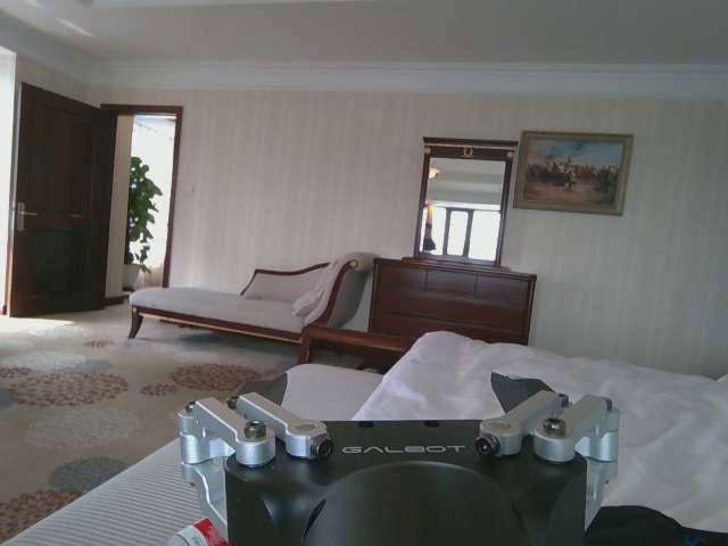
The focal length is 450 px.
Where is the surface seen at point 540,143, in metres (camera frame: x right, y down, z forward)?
(1.344, -1.035, 3.416)

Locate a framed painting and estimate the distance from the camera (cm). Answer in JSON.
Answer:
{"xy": [571, 171], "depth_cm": 337.3}

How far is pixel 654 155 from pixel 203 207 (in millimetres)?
3693

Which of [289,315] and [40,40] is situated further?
[40,40]

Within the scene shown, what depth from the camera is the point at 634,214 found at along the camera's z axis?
10.801 feet

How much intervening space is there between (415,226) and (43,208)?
314.2cm

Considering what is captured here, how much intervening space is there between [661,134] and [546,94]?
2.835 feet

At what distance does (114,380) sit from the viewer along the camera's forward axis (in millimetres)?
2559

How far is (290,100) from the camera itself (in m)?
3.861

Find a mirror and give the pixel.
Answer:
(465, 204)

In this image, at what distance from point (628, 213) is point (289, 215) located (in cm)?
267.8

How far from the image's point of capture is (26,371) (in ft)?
8.319

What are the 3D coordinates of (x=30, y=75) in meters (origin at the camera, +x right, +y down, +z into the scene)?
(-2.783, -1.693, 3.708)

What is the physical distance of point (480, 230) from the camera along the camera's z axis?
3.532 meters

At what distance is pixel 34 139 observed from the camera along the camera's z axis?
366.0 centimetres

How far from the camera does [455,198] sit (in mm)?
3562

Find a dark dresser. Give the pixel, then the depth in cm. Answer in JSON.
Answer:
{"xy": [454, 298], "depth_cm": 317.7}

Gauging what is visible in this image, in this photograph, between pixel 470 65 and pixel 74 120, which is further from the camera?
pixel 74 120

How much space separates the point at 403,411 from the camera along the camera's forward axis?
84.4 centimetres

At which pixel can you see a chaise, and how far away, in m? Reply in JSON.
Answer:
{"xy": [245, 300], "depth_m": 3.664}
